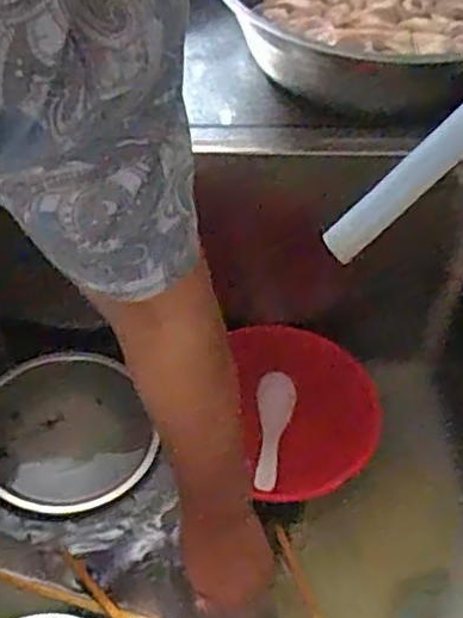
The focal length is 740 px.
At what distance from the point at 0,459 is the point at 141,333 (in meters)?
0.258

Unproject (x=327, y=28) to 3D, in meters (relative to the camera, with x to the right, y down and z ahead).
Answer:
(0.083, -0.243, 0.657)

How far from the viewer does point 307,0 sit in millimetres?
681

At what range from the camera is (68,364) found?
2.289 feet

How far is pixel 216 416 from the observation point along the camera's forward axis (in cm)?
48.4

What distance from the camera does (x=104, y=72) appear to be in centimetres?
27.1

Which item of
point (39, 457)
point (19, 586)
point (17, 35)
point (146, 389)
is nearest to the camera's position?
point (17, 35)

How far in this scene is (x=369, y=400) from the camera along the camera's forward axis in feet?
2.359

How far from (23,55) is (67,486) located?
46.5 cm

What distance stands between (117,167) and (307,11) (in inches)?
16.82

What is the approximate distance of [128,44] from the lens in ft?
0.874

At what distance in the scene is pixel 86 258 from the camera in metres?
0.358

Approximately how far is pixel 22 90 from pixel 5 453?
1.526 ft

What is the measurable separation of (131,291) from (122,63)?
5.91 inches

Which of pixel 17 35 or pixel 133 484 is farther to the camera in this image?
pixel 133 484

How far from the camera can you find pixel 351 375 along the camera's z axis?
733 mm

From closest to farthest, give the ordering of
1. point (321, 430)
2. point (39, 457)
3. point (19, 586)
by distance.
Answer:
point (19, 586), point (39, 457), point (321, 430)

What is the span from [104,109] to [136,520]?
1.376 ft

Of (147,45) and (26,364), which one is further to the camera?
(26,364)

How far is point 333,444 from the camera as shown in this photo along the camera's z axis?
719mm

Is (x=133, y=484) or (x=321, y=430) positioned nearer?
(x=133, y=484)

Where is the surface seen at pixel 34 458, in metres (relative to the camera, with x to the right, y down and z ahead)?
(-0.175, 0.133, 0.650)

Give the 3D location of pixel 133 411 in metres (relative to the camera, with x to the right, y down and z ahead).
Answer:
(-0.090, 0.094, 0.674)
